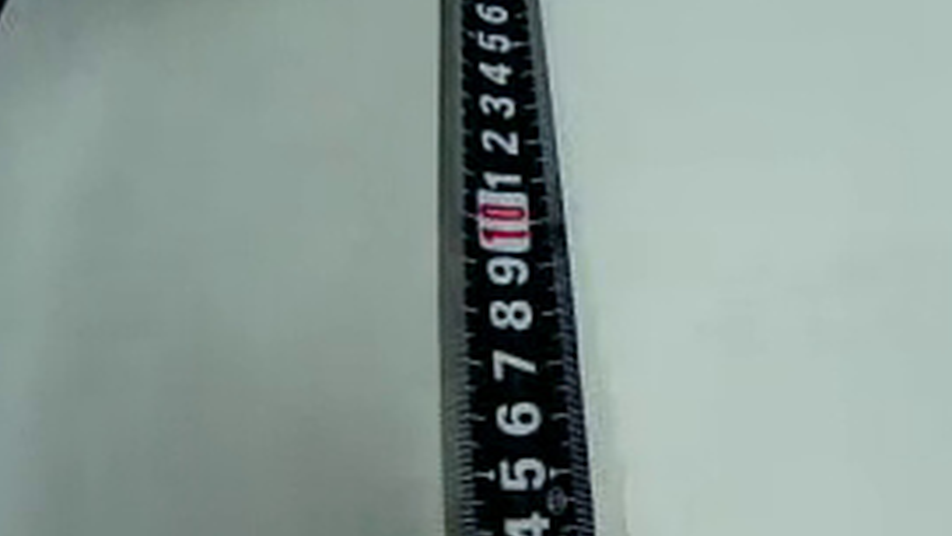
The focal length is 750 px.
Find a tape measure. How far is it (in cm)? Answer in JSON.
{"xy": [519, 485], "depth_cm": 12.7}
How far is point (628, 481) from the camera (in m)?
0.14
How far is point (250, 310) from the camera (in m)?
0.15
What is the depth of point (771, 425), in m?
0.14
